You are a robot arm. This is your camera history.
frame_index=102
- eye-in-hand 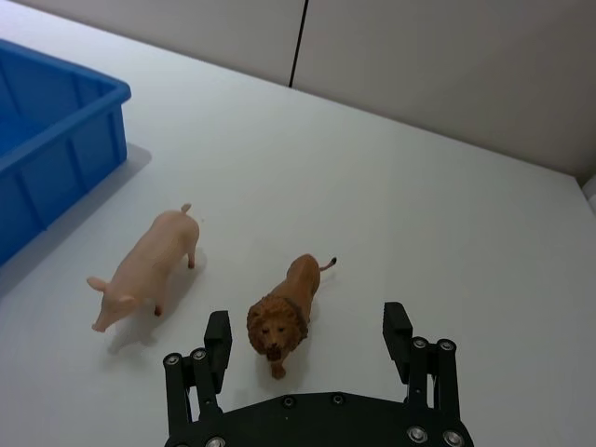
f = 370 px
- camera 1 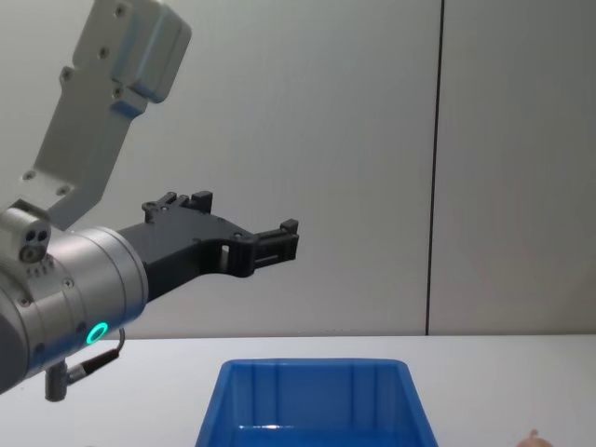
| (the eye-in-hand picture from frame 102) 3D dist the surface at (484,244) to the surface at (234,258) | 24.2 cm |
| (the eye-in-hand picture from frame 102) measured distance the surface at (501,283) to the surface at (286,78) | 38.1 cm |
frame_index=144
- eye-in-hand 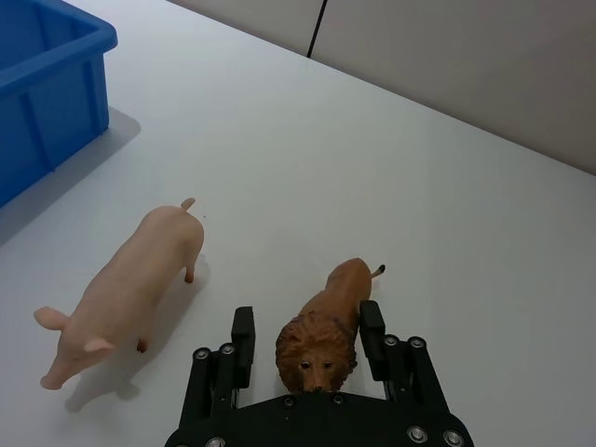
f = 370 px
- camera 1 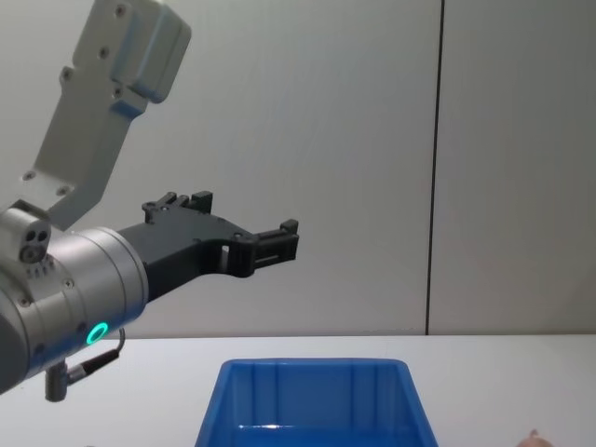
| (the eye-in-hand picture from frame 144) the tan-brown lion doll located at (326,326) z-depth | 15.0 cm |
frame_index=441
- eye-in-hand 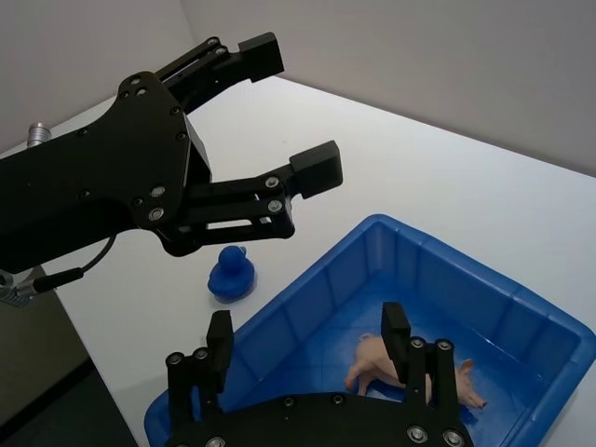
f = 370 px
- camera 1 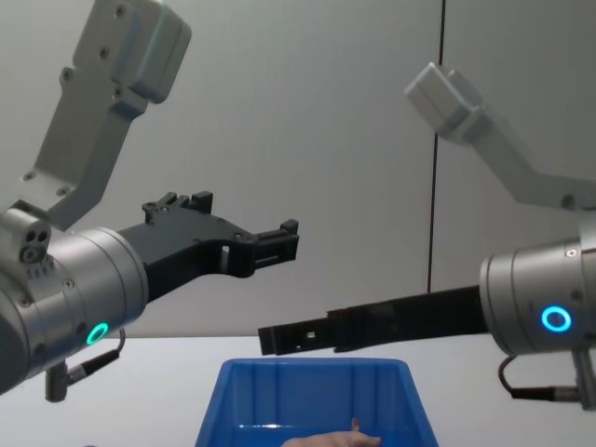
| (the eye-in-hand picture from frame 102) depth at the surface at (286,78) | 52.2 cm |
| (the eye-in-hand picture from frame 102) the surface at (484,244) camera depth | 35.8 cm |
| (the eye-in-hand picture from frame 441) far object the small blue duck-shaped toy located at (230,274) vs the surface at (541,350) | the small blue duck-shaped toy located at (230,274) |
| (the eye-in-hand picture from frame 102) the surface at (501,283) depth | 32.7 cm |
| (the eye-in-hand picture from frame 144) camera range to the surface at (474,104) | 43.1 cm |
